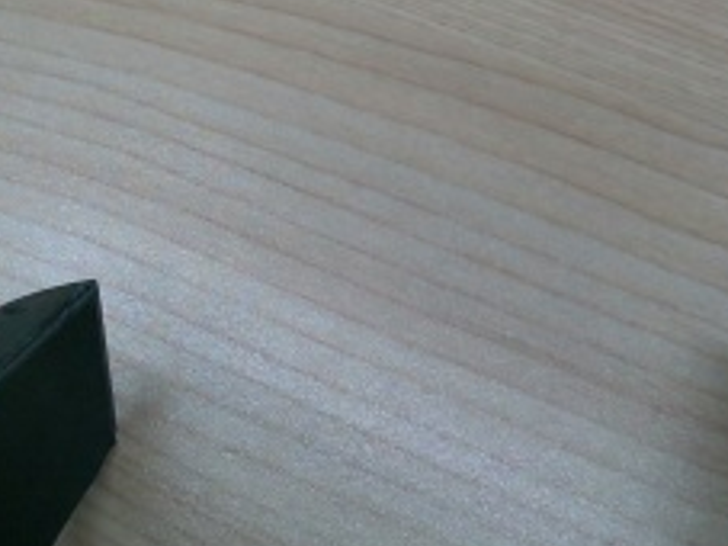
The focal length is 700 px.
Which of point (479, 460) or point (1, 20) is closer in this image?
point (479, 460)

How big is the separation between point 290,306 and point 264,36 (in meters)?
0.055

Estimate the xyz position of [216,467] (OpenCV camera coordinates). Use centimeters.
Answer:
(-2.0, 2.7, 9.7)

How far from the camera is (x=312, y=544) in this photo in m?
0.092

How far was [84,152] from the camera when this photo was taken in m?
0.120

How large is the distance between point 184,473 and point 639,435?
64 mm

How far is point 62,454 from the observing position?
0.243 ft

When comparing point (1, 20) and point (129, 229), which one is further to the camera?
point (1, 20)

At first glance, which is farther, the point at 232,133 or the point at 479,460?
the point at 232,133

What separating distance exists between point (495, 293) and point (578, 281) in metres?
0.013

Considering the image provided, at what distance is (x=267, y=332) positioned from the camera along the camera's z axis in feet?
0.345

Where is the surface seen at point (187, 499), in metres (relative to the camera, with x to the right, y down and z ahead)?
(-0.024, 0.031, 0.095)

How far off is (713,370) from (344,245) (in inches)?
2.30

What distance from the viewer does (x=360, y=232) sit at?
0.112m

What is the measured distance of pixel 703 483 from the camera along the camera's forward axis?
95 mm

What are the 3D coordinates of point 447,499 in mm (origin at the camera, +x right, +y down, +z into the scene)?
(11, 31, 94)

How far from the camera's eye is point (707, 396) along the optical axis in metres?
0.100

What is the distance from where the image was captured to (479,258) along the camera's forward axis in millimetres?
110

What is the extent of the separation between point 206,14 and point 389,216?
0.186ft

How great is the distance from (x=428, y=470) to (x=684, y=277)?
5.1 cm

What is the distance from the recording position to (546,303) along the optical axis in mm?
107
